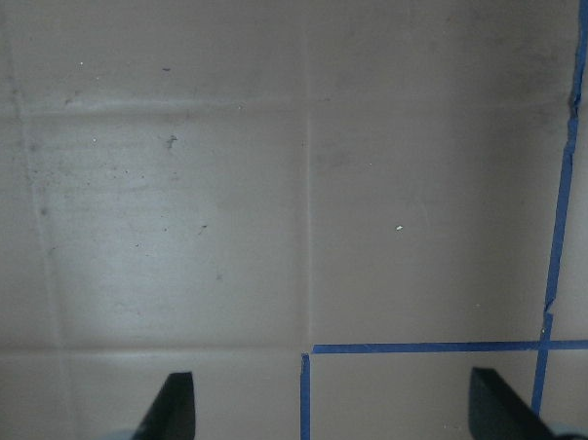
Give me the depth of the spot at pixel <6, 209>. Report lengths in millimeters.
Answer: roughly 418 millimeters
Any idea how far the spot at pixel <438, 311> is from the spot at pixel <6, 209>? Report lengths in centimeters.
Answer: roughly 42 centimeters
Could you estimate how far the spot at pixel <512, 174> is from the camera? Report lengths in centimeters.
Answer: roughly 40 centimeters
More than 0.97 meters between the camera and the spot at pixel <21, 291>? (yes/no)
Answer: no
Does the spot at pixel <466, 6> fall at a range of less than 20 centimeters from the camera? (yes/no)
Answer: no
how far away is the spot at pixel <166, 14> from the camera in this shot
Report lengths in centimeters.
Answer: roughly 37 centimeters
